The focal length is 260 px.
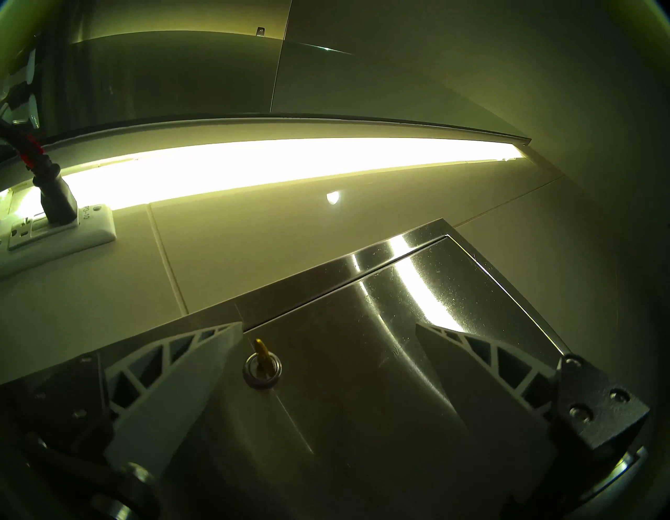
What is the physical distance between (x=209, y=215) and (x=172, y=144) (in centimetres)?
7.5

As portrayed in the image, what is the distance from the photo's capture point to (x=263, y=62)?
417mm

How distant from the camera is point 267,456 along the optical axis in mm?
116

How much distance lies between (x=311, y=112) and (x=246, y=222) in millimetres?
157

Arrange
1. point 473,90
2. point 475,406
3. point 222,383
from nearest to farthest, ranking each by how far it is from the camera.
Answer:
point 475,406 → point 222,383 → point 473,90

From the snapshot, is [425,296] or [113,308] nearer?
[113,308]

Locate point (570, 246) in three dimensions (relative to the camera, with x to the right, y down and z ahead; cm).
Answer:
(48.5, -2.1, 43.8)

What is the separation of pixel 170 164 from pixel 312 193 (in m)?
0.146

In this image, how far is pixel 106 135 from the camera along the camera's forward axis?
170mm

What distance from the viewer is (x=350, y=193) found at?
1.008ft

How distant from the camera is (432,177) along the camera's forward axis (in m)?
0.414

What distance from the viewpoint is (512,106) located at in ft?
3.639

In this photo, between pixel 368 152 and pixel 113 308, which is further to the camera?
pixel 368 152

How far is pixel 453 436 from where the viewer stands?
14.6 centimetres

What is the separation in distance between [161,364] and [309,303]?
117mm

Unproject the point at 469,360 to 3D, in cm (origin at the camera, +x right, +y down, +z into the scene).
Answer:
(4.4, 3.3, 7.6)

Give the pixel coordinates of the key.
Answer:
(262, 357)

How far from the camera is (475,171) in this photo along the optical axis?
1.703 ft

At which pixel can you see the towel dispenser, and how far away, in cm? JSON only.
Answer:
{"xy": [363, 362], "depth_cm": 16.6}
